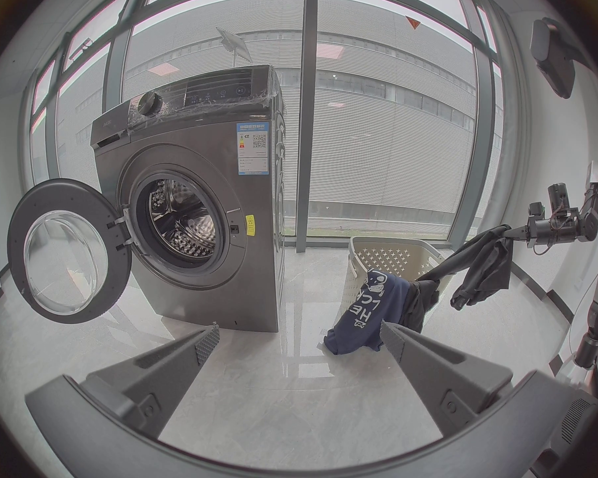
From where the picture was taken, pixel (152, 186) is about 41 centimeters away.
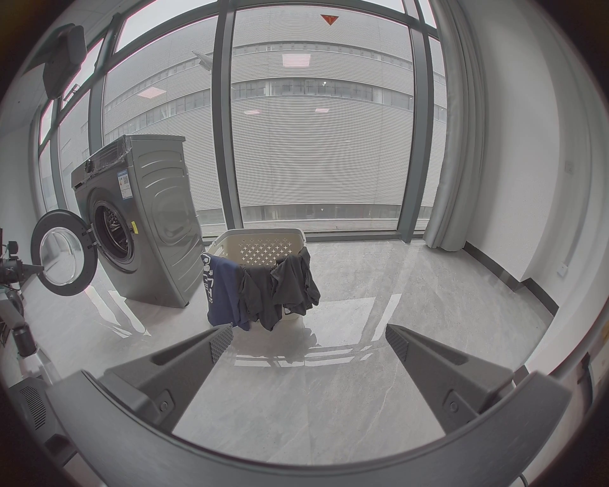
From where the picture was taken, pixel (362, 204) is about 135 centimeters away.
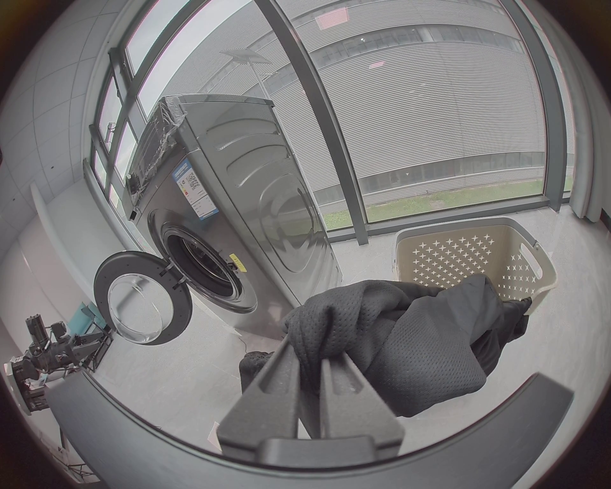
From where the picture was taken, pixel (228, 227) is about 29 centimeters away.
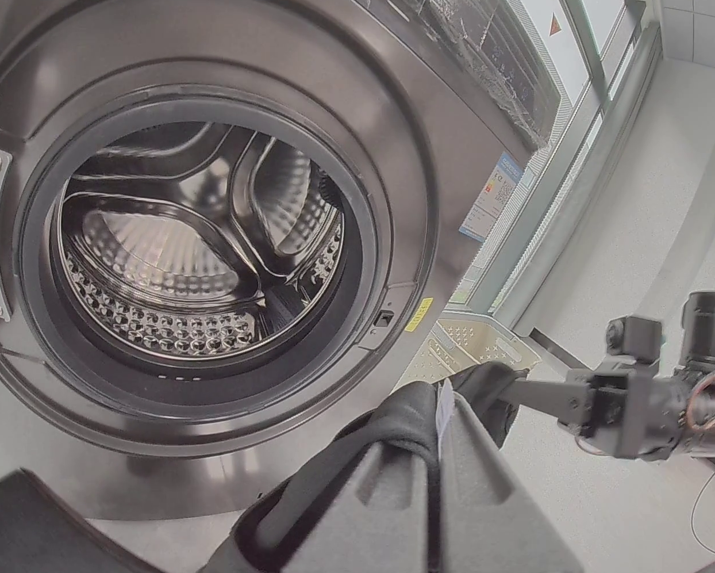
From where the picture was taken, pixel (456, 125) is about 25 centimeters away.
